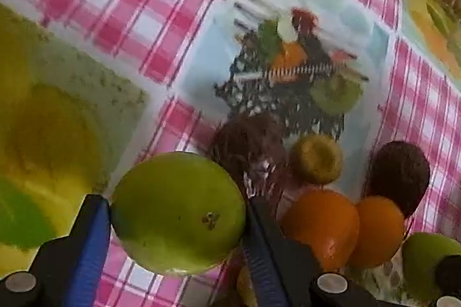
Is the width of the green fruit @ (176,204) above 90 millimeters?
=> No
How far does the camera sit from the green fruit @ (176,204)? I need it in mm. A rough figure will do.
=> The camera is 105 millimeters from the green fruit @ (176,204).
